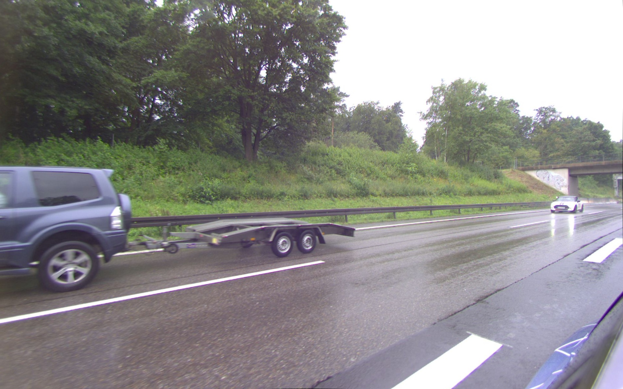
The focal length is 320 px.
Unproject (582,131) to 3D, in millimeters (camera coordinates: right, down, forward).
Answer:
(63742, -13212, 74594)

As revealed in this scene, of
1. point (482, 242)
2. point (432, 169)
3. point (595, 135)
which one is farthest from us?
point (595, 135)

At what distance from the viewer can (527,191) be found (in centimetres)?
4024

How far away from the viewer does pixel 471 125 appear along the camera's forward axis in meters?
41.5

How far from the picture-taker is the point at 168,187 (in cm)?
1395

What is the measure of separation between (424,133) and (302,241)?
119 feet

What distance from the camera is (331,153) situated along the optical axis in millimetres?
26928

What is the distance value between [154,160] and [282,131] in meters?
10.6

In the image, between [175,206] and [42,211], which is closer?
[42,211]

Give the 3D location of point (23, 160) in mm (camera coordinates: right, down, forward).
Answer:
(-11539, -1180, 13111)

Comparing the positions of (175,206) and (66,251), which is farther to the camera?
(175,206)

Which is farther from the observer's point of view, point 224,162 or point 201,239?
point 224,162

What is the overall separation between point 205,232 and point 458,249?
21.0 ft

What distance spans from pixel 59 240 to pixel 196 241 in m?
2.46

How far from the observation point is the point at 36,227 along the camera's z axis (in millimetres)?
4642

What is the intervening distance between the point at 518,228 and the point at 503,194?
2541 cm

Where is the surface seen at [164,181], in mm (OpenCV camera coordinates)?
(-5928, -397, 13427)

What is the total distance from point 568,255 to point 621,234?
638cm

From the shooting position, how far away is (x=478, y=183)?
3450cm

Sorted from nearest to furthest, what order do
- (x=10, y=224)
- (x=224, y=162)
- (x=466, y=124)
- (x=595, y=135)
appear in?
(x=10, y=224) < (x=224, y=162) < (x=466, y=124) < (x=595, y=135)

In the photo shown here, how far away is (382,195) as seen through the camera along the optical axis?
22.3m

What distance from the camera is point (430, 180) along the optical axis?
1174 inches

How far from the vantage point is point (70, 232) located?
4.84 m
